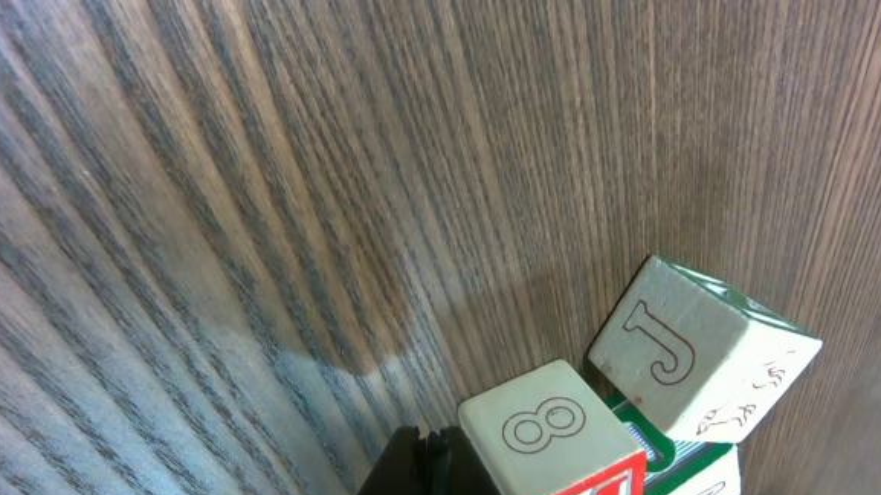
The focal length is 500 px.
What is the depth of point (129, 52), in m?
0.061
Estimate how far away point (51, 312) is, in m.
0.073
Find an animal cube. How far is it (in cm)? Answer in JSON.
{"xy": [700, 353], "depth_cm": 10.0}
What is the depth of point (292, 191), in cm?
7.8
